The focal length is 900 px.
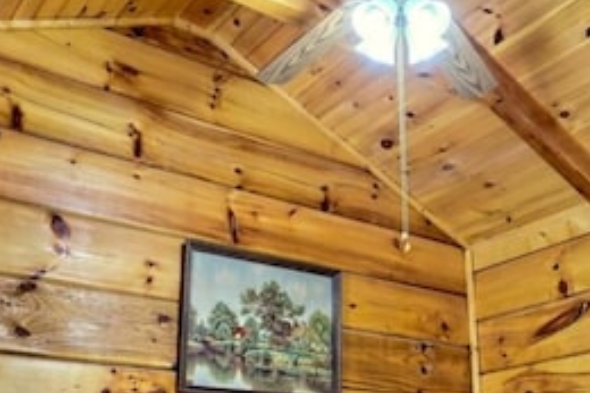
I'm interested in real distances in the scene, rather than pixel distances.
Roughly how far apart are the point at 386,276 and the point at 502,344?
0.62 metres

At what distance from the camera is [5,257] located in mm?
3069

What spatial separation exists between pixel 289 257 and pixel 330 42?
1.30m

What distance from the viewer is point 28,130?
10.6 ft

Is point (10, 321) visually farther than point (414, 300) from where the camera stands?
No

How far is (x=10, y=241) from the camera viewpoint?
3.09 metres

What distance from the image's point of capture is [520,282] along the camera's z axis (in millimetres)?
4060

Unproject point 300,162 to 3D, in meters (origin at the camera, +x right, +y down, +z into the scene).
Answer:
(0.03, -0.15, 3.92)

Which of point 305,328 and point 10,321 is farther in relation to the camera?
point 305,328

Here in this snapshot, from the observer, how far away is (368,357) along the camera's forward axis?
3.84 m

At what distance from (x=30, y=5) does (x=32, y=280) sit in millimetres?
955

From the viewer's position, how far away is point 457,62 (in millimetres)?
2675

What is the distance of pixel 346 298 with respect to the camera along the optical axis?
12.6 ft

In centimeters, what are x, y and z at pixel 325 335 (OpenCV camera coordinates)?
(13, 56, 372)

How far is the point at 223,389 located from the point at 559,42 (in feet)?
5.77

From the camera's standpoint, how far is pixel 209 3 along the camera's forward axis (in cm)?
354

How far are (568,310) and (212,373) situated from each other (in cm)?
154

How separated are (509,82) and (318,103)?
3.01 ft

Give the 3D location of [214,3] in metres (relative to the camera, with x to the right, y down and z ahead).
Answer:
(-0.32, -0.76, 3.54)

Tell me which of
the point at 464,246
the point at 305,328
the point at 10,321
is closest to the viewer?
the point at 10,321

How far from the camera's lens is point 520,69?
10.9 ft

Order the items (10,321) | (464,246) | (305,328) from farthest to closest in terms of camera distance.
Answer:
(464,246)
(305,328)
(10,321)

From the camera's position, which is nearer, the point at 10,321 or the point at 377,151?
the point at 10,321
